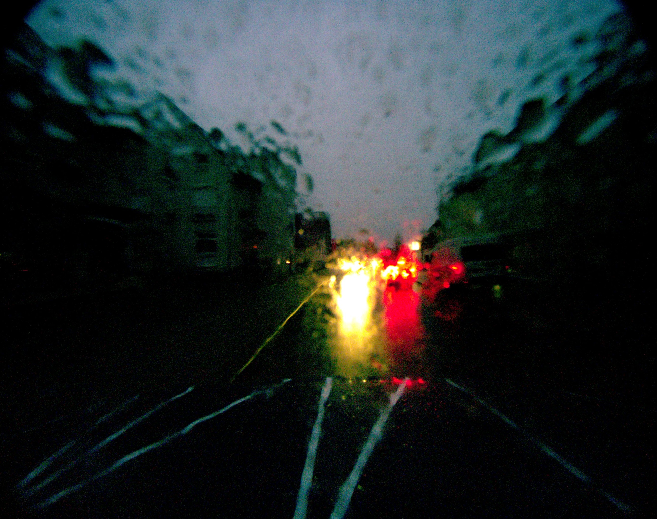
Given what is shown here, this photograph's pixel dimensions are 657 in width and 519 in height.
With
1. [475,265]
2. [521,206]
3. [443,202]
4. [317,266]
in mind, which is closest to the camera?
[475,265]

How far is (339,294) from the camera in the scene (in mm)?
11189

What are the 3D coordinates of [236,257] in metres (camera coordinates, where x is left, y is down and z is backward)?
(6.86, -0.35, -17.05)

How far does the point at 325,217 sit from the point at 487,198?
21.7 meters

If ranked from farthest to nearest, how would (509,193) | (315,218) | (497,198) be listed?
(315,218) → (497,198) → (509,193)

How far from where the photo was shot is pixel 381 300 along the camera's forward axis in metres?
9.40

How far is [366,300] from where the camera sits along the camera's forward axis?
936 cm

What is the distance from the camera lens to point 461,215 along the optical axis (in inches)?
826

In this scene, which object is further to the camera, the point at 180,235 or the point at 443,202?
the point at 443,202

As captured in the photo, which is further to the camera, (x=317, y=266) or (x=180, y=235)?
(x=317, y=266)

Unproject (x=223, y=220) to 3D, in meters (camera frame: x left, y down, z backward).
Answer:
(7.61, -2.96, -16.57)

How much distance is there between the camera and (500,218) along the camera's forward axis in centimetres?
1459

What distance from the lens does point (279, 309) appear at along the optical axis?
25.8 ft

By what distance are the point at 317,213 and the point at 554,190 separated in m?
29.0

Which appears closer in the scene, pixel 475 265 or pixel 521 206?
pixel 475 265

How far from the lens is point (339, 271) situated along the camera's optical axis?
106ft

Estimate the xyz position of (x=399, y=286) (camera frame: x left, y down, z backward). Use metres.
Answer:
(-4.29, 1.53, -14.19)

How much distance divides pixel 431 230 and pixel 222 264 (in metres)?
57.8

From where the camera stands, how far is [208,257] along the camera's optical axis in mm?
16835

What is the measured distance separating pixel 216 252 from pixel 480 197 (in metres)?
20.1

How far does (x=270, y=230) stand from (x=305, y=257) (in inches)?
559

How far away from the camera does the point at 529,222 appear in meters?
12.2

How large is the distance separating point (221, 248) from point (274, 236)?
4358 mm
